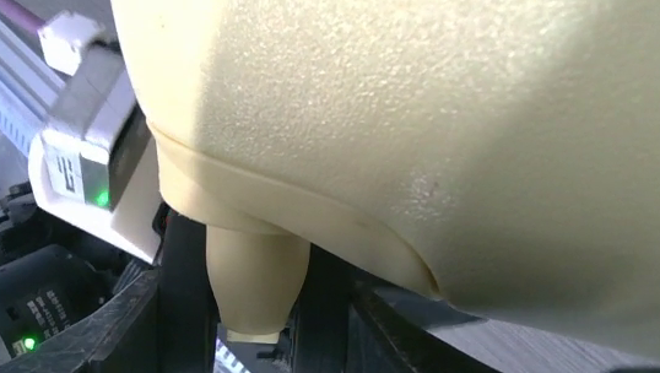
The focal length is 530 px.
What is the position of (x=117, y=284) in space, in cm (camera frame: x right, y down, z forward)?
(-10.3, 4.7, 24.5)

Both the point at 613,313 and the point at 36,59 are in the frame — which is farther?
the point at 36,59

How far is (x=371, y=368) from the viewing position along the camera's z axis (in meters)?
0.097

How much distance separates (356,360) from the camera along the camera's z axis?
0.363ft

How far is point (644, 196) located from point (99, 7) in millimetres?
450

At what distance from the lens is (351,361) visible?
0.117 meters

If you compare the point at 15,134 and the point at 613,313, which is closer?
the point at 613,313

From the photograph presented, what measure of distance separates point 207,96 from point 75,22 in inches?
4.64

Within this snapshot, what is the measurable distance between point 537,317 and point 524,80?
4.8 cm

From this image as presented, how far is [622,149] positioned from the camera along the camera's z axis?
7.9 cm

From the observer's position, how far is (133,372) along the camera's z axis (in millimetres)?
90

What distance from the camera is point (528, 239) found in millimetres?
92

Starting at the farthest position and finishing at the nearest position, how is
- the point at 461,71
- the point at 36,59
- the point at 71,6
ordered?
the point at 36,59, the point at 71,6, the point at 461,71

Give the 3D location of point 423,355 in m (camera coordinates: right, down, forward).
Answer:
(0.015, 0.028, 0.089)

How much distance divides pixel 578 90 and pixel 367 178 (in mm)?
34

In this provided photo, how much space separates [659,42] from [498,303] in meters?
0.052

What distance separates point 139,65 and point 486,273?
0.242 ft

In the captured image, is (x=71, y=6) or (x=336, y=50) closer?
(x=336, y=50)

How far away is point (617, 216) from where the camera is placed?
0.279ft

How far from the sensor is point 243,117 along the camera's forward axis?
0.094m

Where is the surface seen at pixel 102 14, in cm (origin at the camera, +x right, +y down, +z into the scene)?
(-19.0, -14.4, 43.2)

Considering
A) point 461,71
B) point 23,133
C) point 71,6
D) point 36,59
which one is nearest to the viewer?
point 461,71

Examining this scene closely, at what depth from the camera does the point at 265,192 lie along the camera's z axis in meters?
0.102
